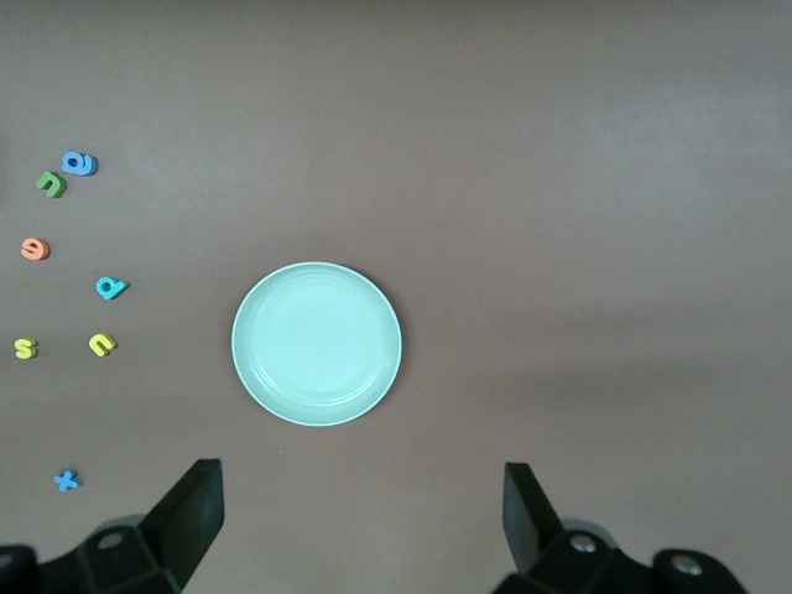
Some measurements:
Tool tip moves 30 cm along its heading. Still short of the blue plate at (317, 334) afterwards? True or false?
Answer: True
How far to the left or right of where the gripper is pointing is the blue plate at (317, 334)?
Answer: Left by 8.4 cm
